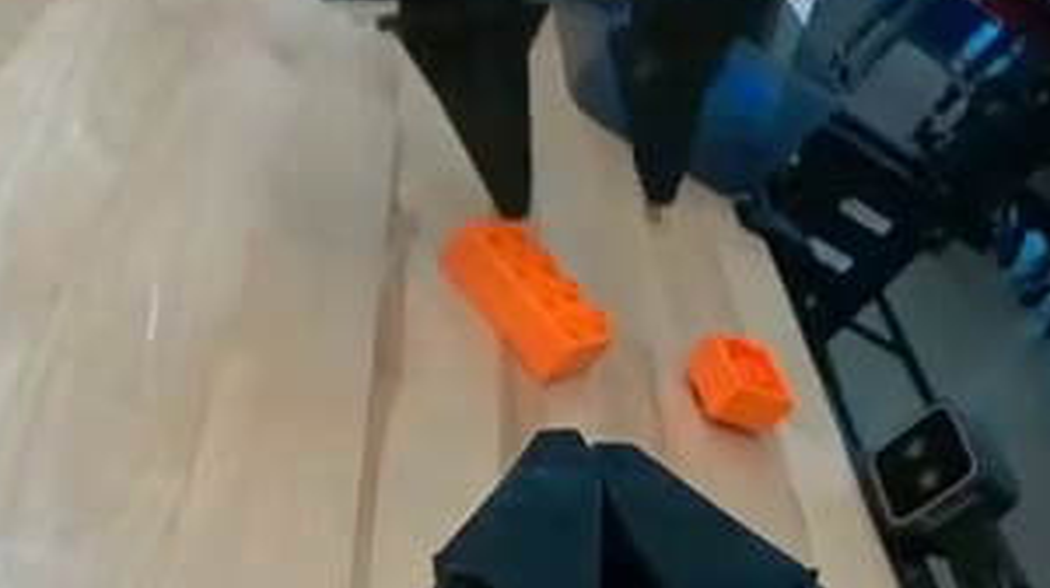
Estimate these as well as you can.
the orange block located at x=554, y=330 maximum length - 71 millimeters.
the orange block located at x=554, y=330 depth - 409 millimeters.
